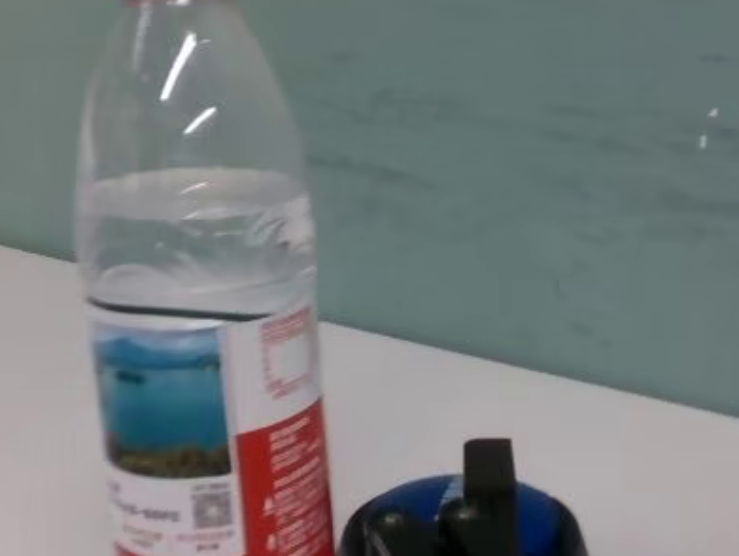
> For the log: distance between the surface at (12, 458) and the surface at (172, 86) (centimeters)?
29.4
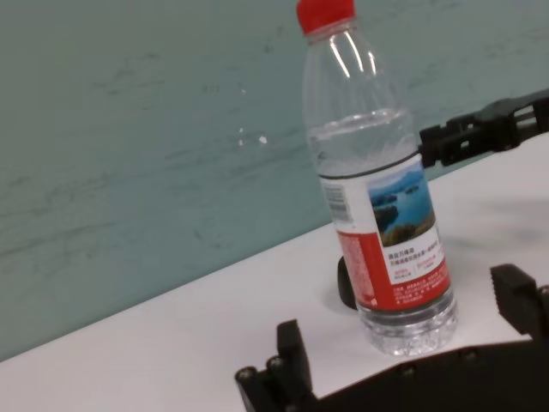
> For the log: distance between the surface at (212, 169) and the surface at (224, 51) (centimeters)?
12.7
